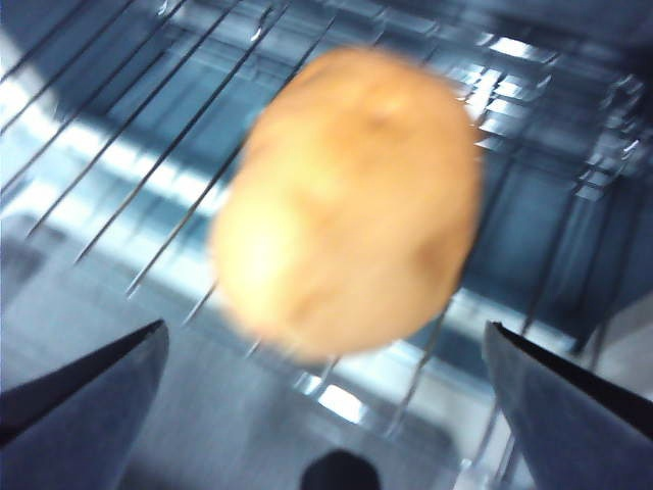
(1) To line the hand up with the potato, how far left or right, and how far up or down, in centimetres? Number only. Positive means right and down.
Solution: [0.3, -3.6]
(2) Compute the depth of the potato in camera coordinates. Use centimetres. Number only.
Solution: 11.2
